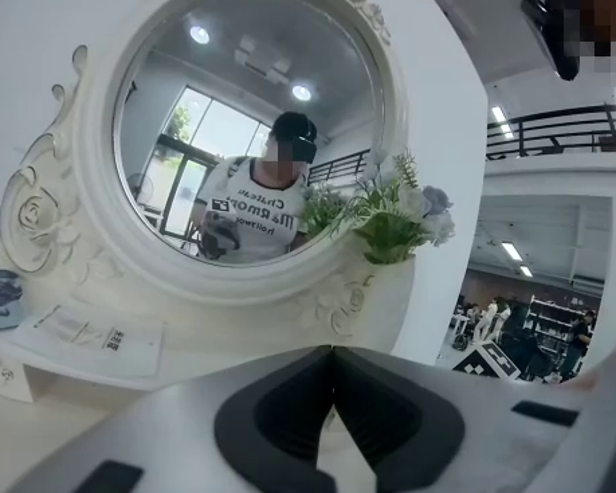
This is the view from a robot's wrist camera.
**Question:** what depth is the point at [485, 136] at
In meters, please. Roughly is fine.
**Answer:** 0.64m

**Question:** what depth is the point at [227, 383] at
In meters, please. Roughly is fine.
**Answer:** 0.07m

**Question:** what depth is the point at [275, 327] at
In meters, please. Roughly is fine.
**Answer:** 0.32m

**Question:** what depth is the point at [189, 140] at
In meters, please. Roughly is fine.
**Answer:** 0.26m

**Question:** what depth is the point at [383, 331] at
In meters, please. Roughly is fine.
**Answer:** 0.29m

**Question:** what depth is the point at [460, 129] at
In meters, please. Roughly is fine.
**Answer:** 0.52m

